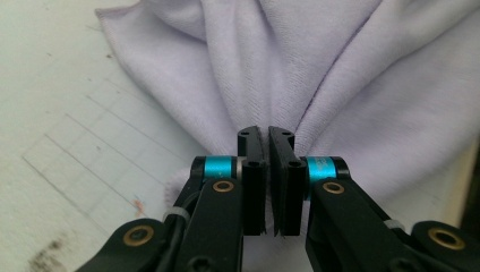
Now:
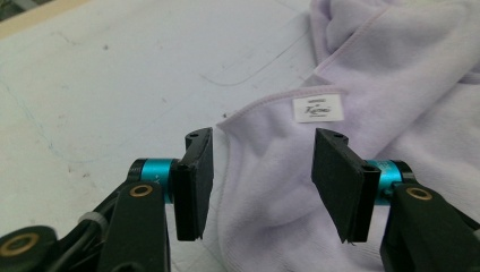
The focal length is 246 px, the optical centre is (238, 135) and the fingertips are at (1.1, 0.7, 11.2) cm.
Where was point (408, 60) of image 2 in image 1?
out of view
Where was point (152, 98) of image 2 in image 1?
[37, 54]
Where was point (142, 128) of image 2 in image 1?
[27, 83]
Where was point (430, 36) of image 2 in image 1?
out of view
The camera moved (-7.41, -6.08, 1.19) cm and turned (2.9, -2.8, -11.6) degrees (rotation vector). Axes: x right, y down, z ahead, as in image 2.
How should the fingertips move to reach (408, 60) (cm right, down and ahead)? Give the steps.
Match in image 1: out of view, so can't triangulate
Estimated depth: about 18.5 cm
Right of the camera = (x - centre x) * depth / focal length = (408 - 238) * 18.5 / 246 = 12.8 cm
Down from the camera = (y - centre y) * depth / focal length = (60 - 135) * 18.5 / 246 = -5.6 cm
From the fingertips = (right, down, depth) - fingertips = (12.8, -5.6, 18.5) - (1.1, 0.7, 11.2) = (11.7, -6.3, 7.3) cm
Between the fingers? no
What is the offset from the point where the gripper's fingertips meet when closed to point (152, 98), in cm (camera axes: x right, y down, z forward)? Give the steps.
Match in image 1: (37, 54)
Lens distortion: small
Corrected for the turn = (37, 54) rotated by (-2.9, 2.8, 11.6) degrees = (77, 35)
Disparity in x = 77 - 152 = -75 px
Pixels from centre = 77 - 238 = -161 px
Depth = (focal length * move right - pixels from centre * move ahead) / disparity = (246 * (-7.41) - (-161) * 1.19) / (-75) = (-1822.86 - (-191.59)) / (-75) = -1631.27 / (-75) = 21.8 cm
Right of the camera = (x - centre x) * depth / focal length = (152 - 238) * 21.8 / 246 = -7.6 cm
Down from the camera = (y - centre y) * depth / focal length = (98 - 135) * 21.8 / 246 = -3.3 cm
From the fingertips = (right, down, depth) - fingertips = (-7.6, -3.3, 21.8) - (1.1, 0.7, 11.2) = (-8.7, -4.0, 10.6) cm
Between the fingers? no
